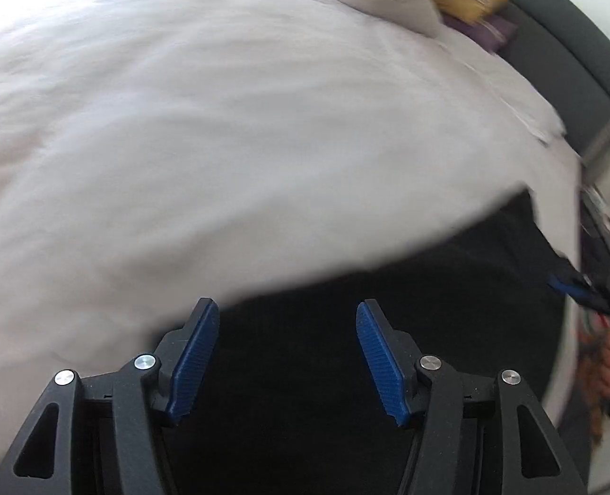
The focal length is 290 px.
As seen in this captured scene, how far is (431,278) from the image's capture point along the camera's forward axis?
21.8cm

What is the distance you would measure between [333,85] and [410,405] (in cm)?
36.4

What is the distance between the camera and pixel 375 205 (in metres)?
0.24

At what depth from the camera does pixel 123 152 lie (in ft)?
0.61

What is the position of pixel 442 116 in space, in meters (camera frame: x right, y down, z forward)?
(0.231, -0.213, 0.412)

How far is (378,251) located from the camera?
0.701 feet

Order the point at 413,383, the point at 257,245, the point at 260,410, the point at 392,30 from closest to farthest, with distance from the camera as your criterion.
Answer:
1. the point at 413,383
2. the point at 260,410
3. the point at 257,245
4. the point at 392,30

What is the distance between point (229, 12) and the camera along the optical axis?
396 mm

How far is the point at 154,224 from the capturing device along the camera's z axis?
0.17m

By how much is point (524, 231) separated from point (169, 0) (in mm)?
746

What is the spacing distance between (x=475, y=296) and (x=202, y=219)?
9.12 inches

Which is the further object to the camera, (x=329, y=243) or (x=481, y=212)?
(x=481, y=212)

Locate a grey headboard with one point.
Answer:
(579, 58)

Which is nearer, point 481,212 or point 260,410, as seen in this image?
point 260,410

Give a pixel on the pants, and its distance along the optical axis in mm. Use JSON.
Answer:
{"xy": [390, 267], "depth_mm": 210}

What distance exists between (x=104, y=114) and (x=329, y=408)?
289 millimetres

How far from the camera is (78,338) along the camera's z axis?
11.9cm

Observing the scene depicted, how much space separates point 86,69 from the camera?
0.22 metres

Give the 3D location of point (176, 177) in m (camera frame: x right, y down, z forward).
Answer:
(-0.092, -0.050, 0.191)
